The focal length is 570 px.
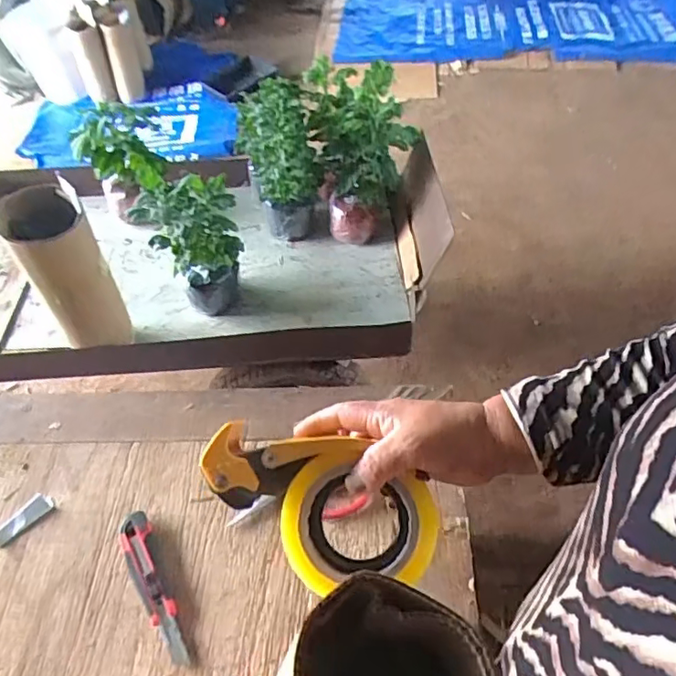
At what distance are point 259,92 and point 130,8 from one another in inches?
42.36

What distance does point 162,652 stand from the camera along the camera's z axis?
0.63 metres

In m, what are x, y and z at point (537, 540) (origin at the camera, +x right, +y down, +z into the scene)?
(0.426, 0.432, 1.227)

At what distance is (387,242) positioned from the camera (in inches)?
50.64

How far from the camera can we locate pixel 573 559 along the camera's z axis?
25.8 cm

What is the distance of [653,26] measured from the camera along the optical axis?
2268mm

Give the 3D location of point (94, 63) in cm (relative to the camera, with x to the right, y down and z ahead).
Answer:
(-86.9, -97.9, 205.0)

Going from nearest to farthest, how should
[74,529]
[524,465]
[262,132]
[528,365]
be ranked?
1. [524,465]
2. [74,529]
3. [262,132]
4. [528,365]

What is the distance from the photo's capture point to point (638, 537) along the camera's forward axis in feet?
0.67

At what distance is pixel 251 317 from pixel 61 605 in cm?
62.5

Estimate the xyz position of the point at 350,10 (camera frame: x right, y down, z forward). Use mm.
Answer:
(50, -1330, 2333)

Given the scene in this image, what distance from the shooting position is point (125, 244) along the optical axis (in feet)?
4.14

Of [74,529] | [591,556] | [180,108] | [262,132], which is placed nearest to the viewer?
[591,556]

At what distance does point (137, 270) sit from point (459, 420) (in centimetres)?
97.3

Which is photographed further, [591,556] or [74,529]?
[74,529]

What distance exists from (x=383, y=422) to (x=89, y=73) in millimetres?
2180

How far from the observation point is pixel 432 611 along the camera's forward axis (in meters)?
0.34

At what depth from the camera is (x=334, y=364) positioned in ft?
3.75

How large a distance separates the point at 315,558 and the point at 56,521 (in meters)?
0.47

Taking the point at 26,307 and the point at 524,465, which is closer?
the point at 524,465

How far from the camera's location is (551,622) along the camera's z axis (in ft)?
0.85

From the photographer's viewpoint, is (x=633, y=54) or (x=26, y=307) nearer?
(x=26, y=307)

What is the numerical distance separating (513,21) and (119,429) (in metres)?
2.41
